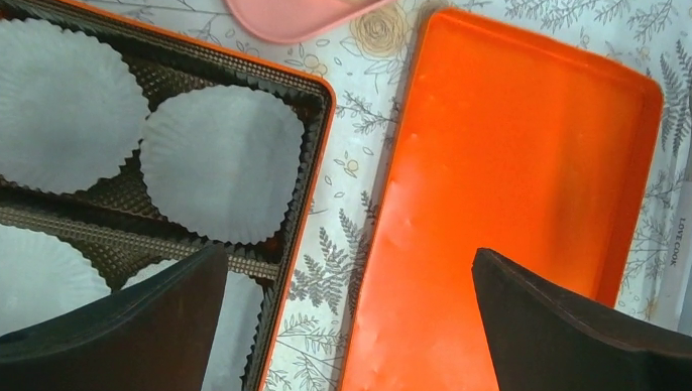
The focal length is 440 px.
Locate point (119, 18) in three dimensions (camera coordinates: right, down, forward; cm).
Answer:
(-10.8, -8.5, 21.0)

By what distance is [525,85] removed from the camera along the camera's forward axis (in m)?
0.314

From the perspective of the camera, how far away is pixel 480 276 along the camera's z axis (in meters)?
0.141

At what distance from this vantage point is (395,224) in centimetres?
30.1

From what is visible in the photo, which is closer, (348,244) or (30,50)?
(30,50)

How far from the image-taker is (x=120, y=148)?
24.2cm

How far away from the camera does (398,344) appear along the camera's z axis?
30.9cm

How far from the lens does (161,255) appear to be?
23.0cm

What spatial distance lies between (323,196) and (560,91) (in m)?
0.195

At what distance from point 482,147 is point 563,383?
243 millimetres

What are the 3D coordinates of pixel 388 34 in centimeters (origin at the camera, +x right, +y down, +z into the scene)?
(2.9, -10.8, 29.1)

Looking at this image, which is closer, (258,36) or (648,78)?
(258,36)

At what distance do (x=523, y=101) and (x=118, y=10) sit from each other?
0.272 m

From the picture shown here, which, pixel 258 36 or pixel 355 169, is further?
pixel 355 169

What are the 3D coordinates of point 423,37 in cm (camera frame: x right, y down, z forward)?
(5.1, -10.4, 28.4)

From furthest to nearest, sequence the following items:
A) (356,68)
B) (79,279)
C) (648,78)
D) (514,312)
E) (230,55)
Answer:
(648,78)
(356,68)
(79,279)
(230,55)
(514,312)

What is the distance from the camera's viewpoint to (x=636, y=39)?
333mm

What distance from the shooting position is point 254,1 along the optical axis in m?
0.266

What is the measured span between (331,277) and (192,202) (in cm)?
10.4

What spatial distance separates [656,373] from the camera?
0.059 meters

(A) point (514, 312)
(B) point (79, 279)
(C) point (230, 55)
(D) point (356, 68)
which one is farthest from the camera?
(D) point (356, 68)

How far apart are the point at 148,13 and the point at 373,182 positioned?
0.564 feet

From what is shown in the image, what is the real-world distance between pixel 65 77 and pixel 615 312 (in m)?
0.267
